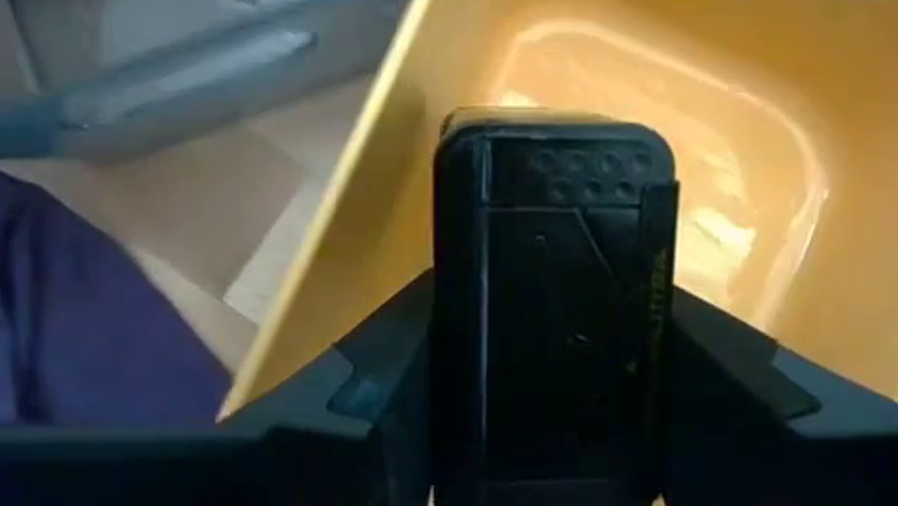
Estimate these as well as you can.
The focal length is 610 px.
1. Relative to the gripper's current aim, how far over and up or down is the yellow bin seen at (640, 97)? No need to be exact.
Right: 4 cm and up: 1 cm.
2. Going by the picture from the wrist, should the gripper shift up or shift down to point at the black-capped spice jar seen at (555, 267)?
Up.
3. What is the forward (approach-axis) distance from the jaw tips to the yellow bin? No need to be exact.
10 cm.
